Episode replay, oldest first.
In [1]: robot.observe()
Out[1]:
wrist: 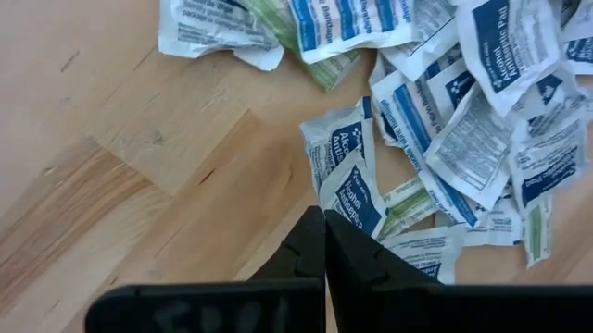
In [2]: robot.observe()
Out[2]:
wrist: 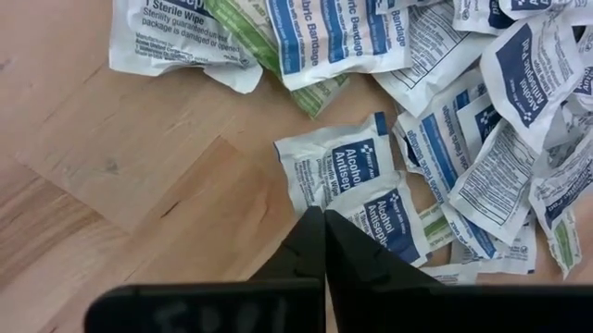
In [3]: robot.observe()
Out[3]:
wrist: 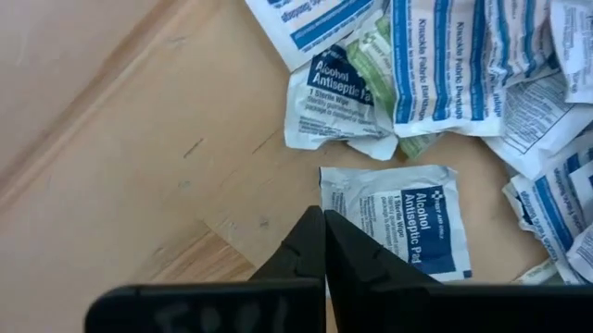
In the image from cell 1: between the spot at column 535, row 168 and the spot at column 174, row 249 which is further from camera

the spot at column 535, row 168

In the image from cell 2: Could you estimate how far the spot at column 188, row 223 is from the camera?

roughly 11.3 centimetres

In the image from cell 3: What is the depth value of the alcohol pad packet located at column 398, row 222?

roughly 12.4 centimetres

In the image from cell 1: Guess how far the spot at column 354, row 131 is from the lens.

roughly 13.1 centimetres

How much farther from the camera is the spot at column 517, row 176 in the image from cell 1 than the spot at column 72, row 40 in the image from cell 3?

4.4 centimetres

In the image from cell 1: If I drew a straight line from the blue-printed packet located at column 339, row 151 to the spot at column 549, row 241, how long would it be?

roughly 14.9 centimetres

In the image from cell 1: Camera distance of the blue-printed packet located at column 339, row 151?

roughly 13.0 centimetres

